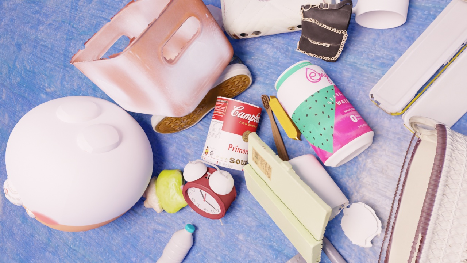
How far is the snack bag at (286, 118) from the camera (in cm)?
60.2
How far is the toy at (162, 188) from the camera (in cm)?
69.9
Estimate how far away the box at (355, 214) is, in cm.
52.2
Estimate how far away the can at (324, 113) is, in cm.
54.0
